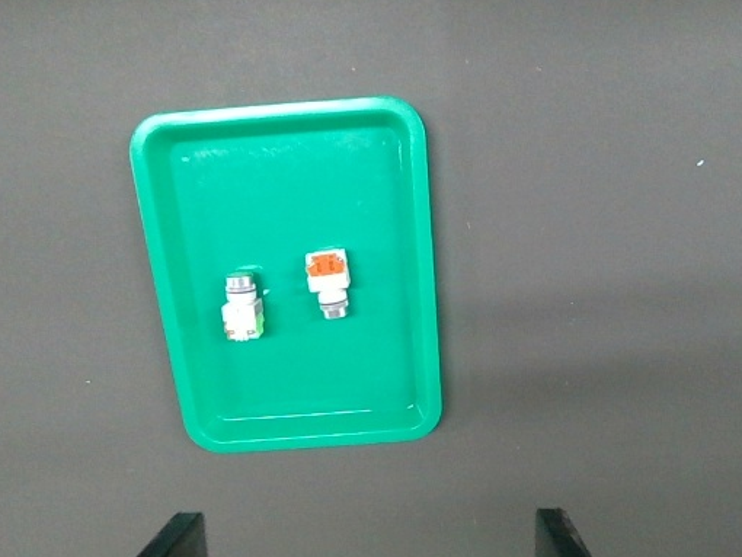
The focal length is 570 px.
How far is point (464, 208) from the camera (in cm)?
54.1
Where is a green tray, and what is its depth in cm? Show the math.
Pixel: (256, 186)
Opposite edges: (275, 104), (302, 447)
Span in the image = sqrt((302 - 275)**2 + (447 - 104)**2) = 344 px
Real span ~ 33.0 cm
Distance = focal length * real span / span in the image = 570 * 33.0 / 344 = 54.7 cm
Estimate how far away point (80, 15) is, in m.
0.490
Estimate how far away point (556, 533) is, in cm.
13.4
